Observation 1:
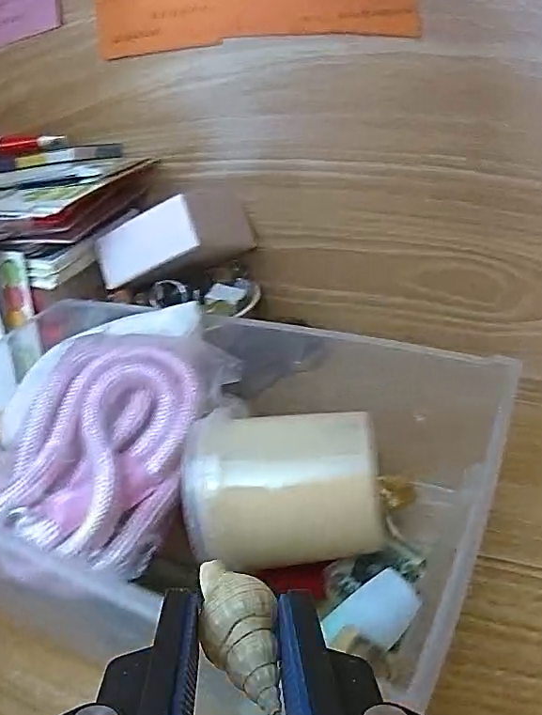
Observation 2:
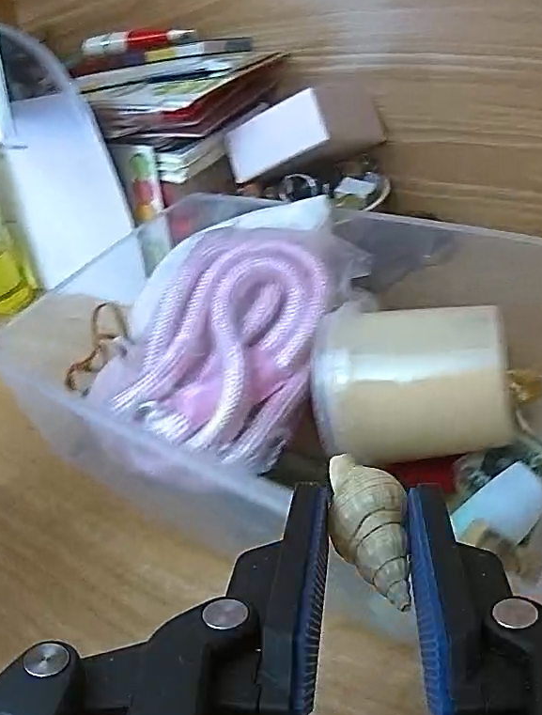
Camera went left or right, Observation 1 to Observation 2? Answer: left
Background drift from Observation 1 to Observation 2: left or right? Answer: right
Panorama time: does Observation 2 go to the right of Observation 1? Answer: no
